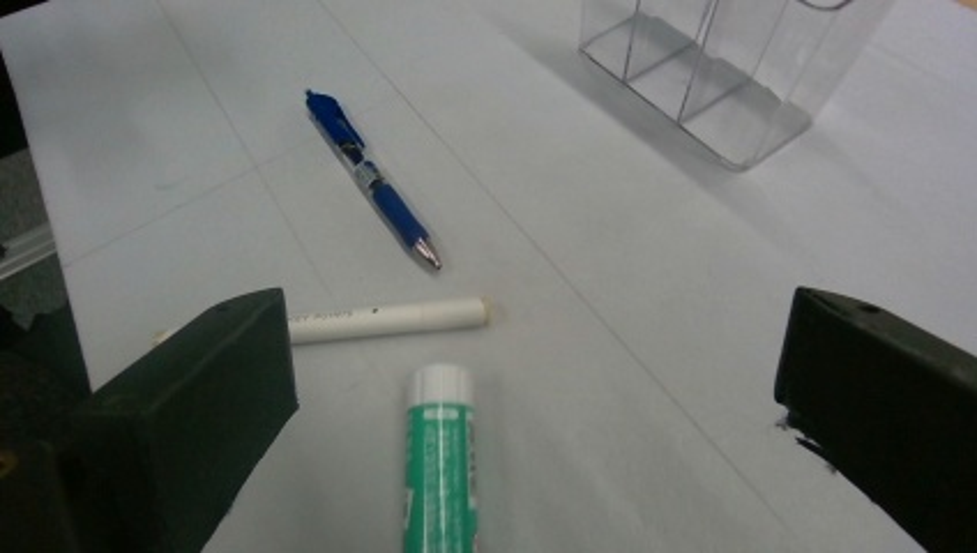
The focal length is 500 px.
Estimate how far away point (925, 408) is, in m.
0.067
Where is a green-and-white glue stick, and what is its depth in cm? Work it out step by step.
Position in the image: (438, 501)
Edges: (406, 458), (473, 458)
Size in the image = 473 − 406 = 67 px
Physical size ≈ 2.3 cm
Depth = focal length × physical size / size in the image = 500 × 2.3 / 67 = 17.2 cm
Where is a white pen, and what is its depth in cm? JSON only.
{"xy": [445, 314], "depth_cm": 21.1}
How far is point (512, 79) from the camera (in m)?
0.293
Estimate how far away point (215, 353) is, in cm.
6.8
